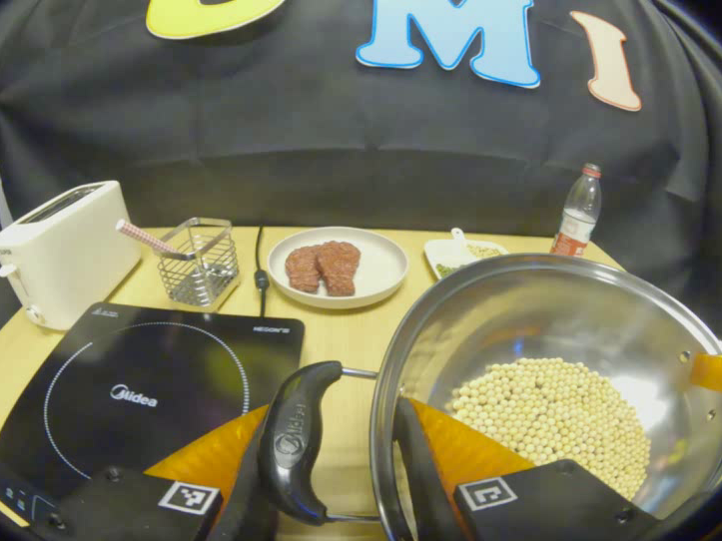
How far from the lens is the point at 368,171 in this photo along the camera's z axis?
1.892 feet

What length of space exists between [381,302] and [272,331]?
0.183 metres

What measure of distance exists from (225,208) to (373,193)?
306 mm

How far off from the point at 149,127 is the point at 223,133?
0.170 meters

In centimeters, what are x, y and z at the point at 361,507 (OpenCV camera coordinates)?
(0.6, 21.2, 18.6)

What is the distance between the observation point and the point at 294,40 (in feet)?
1.387

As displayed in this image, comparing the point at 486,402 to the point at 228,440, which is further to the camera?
the point at 486,402

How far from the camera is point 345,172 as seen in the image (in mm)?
576

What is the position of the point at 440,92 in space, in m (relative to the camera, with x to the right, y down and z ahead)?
(0.156, -0.370, 0.492)

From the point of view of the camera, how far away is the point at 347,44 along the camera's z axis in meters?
0.436

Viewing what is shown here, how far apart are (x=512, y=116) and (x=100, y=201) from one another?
0.756 m

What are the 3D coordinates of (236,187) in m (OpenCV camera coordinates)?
(-0.246, -0.190, 0.581)

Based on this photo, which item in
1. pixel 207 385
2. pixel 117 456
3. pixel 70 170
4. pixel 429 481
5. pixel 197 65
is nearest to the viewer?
pixel 429 481

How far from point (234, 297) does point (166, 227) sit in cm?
35.3

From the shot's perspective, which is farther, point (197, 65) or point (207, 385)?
point (197, 65)

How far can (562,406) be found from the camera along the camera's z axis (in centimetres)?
18.6

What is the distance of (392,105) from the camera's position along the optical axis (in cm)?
50.6

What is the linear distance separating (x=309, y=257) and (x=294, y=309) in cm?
12.3

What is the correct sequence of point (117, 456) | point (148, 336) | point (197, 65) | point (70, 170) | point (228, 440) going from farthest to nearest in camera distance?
point (70, 170) > point (197, 65) > point (148, 336) > point (117, 456) > point (228, 440)

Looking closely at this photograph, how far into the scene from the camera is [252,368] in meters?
0.256

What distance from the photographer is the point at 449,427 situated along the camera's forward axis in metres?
0.107

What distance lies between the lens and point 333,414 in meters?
0.272

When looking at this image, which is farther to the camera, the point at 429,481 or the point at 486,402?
the point at 486,402
